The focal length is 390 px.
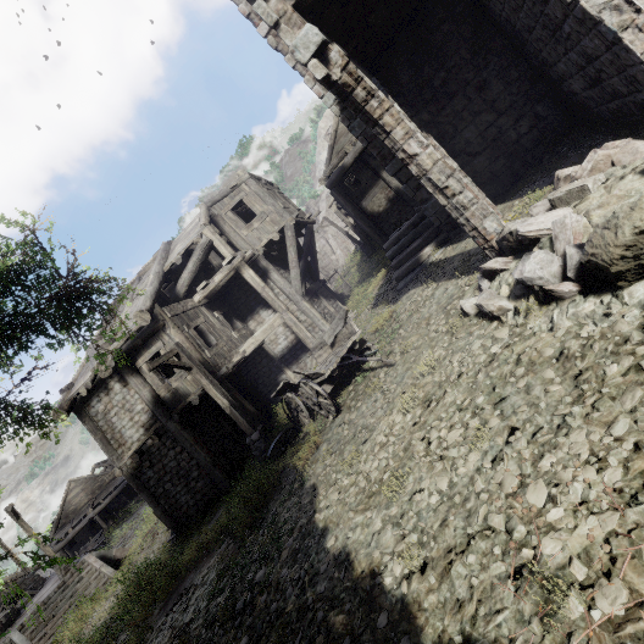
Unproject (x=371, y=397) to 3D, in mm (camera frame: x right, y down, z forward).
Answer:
(1018, 1533, 8276)

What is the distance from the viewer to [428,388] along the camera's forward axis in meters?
6.42

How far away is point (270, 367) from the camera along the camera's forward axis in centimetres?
1777

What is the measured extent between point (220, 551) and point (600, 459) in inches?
310

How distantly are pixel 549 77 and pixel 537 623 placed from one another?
1100 cm

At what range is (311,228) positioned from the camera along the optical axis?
67.2 ft

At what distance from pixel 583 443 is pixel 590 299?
1.88 metres

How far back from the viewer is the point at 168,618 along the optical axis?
339 inches

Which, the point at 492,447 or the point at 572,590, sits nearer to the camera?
the point at 572,590

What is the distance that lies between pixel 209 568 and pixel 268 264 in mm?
11277

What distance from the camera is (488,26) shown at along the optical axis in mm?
9672

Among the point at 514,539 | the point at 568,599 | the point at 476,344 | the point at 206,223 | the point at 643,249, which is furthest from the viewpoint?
the point at 206,223

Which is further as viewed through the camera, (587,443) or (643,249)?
(643,249)

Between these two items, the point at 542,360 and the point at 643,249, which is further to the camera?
the point at 542,360

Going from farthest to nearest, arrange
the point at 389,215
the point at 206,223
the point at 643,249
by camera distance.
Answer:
the point at 389,215 → the point at 206,223 → the point at 643,249

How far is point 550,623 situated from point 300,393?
23.9 feet

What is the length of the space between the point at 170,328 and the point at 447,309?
9.04 meters

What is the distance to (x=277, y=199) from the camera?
1779 centimetres

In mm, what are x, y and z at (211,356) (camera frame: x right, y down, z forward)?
(-3857, 1166, 13627)

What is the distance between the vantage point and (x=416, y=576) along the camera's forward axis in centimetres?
389

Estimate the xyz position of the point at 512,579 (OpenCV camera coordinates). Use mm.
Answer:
(1436, 1933, 3112)

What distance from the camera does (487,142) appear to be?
35.1 feet

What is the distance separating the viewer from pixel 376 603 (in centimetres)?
406
